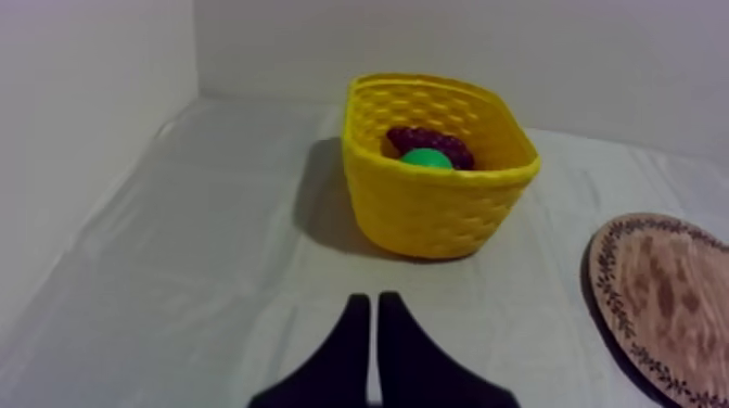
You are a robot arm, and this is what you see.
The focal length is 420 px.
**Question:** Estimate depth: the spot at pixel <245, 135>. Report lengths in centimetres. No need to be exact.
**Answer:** 59 centimetres

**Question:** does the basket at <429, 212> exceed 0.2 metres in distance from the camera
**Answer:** Yes

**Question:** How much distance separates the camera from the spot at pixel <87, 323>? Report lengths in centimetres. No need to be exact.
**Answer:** 31 centimetres

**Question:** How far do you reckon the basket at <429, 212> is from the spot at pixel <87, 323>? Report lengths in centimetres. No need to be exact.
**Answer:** 32 centimetres

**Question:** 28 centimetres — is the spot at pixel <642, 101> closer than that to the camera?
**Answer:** No

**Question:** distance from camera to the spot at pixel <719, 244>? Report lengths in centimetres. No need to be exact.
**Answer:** 40 centimetres

